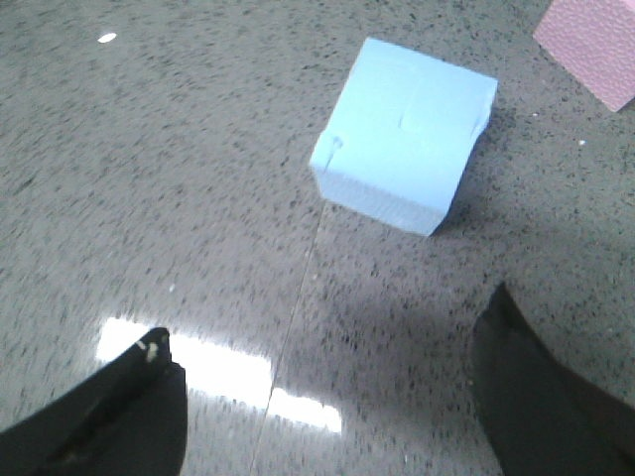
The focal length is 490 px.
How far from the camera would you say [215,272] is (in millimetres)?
256

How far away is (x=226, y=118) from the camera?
0.894 feet

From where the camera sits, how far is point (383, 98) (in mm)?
205

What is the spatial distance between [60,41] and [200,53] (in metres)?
0.09

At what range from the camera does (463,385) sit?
0.770 ft

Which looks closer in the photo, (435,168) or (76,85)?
(435,168)

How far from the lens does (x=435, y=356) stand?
23.8 cm

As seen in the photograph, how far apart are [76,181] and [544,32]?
0.26 meters

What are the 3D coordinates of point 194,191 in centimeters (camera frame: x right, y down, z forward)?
(-6.5, -1.9, 26.5)

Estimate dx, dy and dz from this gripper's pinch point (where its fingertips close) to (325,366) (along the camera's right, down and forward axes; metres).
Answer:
(0.003, 0.037, 0.126)

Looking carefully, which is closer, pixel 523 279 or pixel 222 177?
pixel 523 279

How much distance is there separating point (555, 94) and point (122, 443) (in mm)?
258

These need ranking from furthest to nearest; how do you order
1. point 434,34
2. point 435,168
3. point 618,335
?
point 434,34
point 618,335
point 435,168

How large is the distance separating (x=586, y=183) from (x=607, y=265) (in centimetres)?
4.1

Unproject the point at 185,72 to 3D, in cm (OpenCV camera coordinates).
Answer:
(-7.4, -8.8, 28.0)

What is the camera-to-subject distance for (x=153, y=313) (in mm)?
255

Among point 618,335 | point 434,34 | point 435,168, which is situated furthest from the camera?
point 434,34

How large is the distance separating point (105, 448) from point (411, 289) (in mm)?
185

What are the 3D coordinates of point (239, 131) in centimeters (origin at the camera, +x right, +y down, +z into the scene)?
(-4.1, -5.3, 27.0)

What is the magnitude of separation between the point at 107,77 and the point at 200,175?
0.08m

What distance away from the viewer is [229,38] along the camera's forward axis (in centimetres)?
28.3

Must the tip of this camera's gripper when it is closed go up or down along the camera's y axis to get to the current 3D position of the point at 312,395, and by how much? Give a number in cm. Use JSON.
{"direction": "down", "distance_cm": 5.1}

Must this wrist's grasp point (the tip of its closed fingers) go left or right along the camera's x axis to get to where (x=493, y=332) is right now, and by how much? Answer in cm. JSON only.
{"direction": "right", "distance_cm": 3.5}

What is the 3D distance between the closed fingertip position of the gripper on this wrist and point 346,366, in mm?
131

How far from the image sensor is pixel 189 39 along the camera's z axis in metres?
0.28

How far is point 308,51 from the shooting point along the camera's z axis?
0.28 meters
